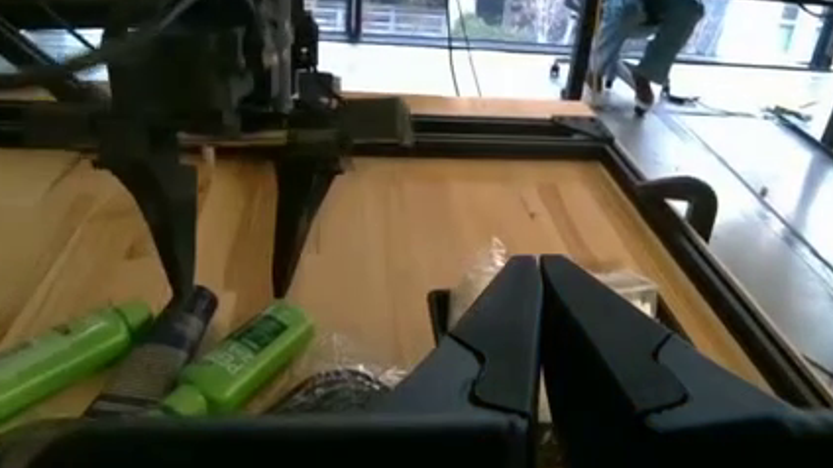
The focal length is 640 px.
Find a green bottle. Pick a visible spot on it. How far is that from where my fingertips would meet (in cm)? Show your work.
Where the fingertips would meet: pixel (547, 276), depth ≈ 10.9 cm
Green bottle: pixel (44, 364), depth ≈ 35.2 cm
Ahead = object depth - fingertip depth = 35.2 - 10.9 = 24.3 cm
Right of the fingertips ≈ -25.7 cm
Down from the fingertips ≈ 9.1 cm
Distance = sqrt(ahead^2 + right^2 + down^2) = sqrt(24.3^2 + (-25.7)^2 + 9.1^2) = 36.5 cm
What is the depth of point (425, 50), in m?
3.621
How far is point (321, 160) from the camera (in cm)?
31.0
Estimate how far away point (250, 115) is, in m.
0.308
